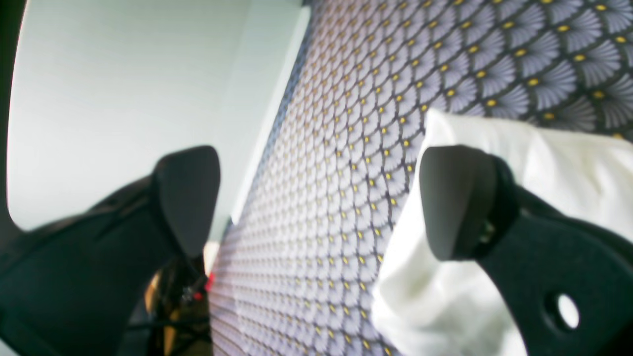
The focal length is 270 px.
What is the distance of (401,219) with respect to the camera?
254 millimetres

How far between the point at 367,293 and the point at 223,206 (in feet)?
2.184

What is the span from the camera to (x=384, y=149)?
0.295 metres

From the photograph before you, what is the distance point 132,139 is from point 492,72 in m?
0.736

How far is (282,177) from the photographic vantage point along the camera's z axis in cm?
54.5

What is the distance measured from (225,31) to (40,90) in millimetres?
395

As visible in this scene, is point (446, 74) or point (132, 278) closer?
point (132, 278)

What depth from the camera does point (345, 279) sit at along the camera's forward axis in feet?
1.035

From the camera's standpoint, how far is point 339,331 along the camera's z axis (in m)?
0.312

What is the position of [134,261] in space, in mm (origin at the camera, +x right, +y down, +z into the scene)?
(-44, 19, 62)

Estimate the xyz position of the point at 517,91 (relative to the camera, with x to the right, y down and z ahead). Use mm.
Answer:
(141, -65, 192)

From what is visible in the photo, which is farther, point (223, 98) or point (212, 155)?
point (223, 98)

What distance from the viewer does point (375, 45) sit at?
1.117ft

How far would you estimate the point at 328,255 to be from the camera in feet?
1.159

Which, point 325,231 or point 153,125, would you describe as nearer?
point 325,231

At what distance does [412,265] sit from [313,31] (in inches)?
18.73

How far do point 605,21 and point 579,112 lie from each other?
0.056 meters

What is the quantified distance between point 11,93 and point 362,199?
0.735m

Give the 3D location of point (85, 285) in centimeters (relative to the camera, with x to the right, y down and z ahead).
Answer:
(-4.7, 2.1, 5.3)

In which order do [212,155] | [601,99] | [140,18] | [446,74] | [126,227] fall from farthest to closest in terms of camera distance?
[140,18], [446,74], [601,99], [212,155], [126,227]

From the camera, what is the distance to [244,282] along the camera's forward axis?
661mm

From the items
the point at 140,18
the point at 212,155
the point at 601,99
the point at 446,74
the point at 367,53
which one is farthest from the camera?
the point at 140,18

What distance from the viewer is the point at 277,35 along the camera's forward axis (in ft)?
2.029
